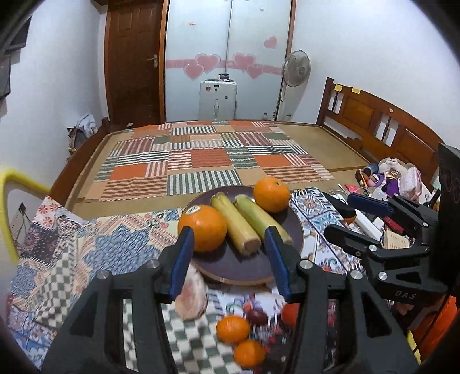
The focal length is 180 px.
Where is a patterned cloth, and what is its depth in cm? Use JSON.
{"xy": [181, 157], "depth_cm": 81.7}
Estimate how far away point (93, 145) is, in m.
0.81
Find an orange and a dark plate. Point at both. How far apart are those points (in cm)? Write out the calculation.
Orange: at (208, 223), depth ~ 21.7 cm
Dark plate: at (224, 264), depth ~ 22.6 cm
Gap across the image ~ 6.3 cm
Depth gap = 22.6 - 21.7 = 0.9 cm
Total distance = sqrt(gap across the image**2 + depth gap**2) = sqrt(6.3**2 + 0.9**2) = 6.4 cm
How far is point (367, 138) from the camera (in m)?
1.04
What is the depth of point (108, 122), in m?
1.01
